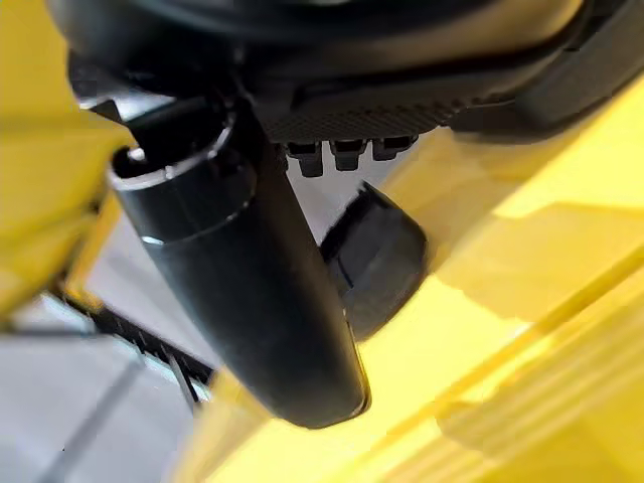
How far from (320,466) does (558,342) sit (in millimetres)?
177

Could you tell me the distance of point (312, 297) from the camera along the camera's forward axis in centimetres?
7.0

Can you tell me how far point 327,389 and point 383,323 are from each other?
0.188 metres

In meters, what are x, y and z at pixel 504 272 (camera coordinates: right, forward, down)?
(0.114, 0.188, 0.015)

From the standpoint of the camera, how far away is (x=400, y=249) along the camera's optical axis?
25.3 centimetres

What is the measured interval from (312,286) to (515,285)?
0.515ft

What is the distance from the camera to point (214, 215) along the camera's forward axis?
0.054 meters

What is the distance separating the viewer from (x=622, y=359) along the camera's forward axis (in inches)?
5.45

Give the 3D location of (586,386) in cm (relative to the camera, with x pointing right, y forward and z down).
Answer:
(13.0, 14.6, 6.8)

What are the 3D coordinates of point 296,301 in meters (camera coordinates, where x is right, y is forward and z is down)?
(-0.005, 0.067, 0.012)

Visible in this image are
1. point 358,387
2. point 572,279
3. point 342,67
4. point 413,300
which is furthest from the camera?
point 413,300

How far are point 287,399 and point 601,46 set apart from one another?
0.939 ft

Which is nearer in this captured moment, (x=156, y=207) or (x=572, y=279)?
(x=156, y=207)

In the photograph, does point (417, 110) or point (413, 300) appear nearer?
point (417, 110)

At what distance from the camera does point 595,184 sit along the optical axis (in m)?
0.173

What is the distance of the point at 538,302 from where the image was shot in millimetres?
158

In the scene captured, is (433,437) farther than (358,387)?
Yes

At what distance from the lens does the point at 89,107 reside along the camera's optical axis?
0.166 ft

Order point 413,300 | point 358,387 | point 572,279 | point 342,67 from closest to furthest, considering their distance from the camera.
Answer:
point 342,67, point 358,387, point 572,279, point 413,300

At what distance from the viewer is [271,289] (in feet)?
0.208

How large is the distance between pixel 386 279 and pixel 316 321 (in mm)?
187

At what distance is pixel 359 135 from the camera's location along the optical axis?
68mm

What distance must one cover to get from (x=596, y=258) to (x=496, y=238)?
0.066 meters
